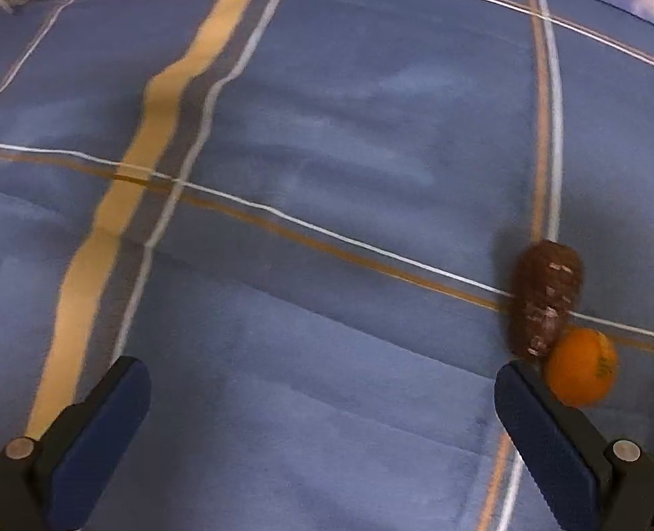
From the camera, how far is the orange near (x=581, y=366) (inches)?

5.7

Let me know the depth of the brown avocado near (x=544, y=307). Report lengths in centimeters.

16.1

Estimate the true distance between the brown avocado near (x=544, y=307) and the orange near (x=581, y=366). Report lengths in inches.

1.2

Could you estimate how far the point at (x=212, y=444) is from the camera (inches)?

6.6

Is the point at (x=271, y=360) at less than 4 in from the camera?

no

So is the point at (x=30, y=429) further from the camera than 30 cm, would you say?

no

